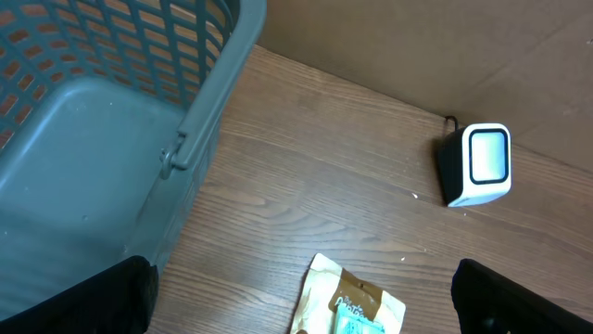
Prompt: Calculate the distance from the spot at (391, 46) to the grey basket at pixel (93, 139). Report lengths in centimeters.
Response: 45.1 cm.

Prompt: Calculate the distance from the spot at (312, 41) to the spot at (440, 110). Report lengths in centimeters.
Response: 26.9 cm.

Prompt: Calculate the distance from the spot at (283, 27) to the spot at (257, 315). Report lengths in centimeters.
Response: 43.4 cm.

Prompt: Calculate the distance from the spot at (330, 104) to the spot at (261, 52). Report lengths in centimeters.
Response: 15.2 cm.

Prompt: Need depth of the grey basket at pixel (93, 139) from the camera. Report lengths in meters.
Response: 0.409 m.

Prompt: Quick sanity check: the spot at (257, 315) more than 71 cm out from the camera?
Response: No.

